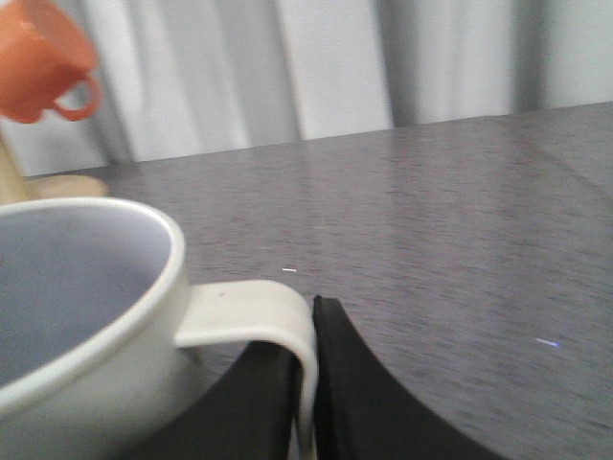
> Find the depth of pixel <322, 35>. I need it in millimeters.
approx. 445 mm
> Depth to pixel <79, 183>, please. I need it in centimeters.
approx. 43.9 cm
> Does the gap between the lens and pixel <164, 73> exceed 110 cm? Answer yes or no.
no
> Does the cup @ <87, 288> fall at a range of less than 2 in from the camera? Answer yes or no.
no
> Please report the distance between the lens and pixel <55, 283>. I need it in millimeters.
approx. 114 mm
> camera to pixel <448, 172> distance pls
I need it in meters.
approx. 0.387 m
